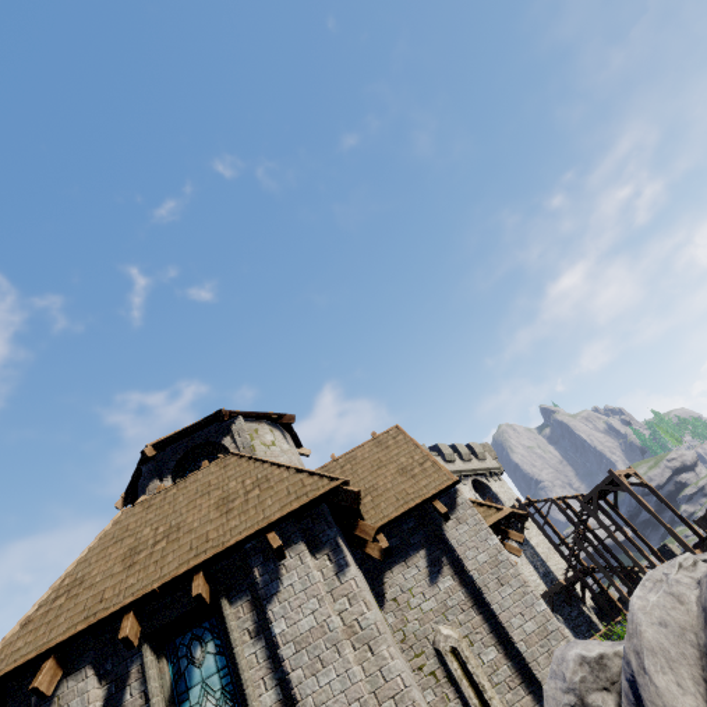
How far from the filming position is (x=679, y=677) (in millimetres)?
4723

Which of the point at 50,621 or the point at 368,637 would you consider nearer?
the point at 368,637

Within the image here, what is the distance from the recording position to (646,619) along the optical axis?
206 inches

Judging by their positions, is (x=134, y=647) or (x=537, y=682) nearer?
(x=134, y=647)

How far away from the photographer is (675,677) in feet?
15.6

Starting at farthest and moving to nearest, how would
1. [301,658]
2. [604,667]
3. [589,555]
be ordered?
[589,555] → [301,658] → [604,667]

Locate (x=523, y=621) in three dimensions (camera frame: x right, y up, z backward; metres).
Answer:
(3.44, -5.57, -8.97)

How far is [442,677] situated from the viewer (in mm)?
8768

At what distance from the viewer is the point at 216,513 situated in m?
8.77

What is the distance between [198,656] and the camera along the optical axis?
23.7ft

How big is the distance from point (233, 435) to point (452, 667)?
870 cm

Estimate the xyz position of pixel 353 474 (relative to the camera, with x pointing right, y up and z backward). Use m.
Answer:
(-0.01, -3.68, -12.68)

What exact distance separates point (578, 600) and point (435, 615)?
3171 cm

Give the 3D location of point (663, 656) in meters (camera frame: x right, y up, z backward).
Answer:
(3.42, -3.43, -4.92)

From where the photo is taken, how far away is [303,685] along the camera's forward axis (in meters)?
6.43

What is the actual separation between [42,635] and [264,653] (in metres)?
3.92

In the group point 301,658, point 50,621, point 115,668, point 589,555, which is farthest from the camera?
point 589,555

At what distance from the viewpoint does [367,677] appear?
6530mm

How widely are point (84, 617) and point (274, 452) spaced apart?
7184 mm

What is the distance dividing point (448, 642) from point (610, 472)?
2574 centimetres

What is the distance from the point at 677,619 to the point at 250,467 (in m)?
7.83

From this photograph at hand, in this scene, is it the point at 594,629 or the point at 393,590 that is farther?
the point at 594,629

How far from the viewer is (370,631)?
690 cm
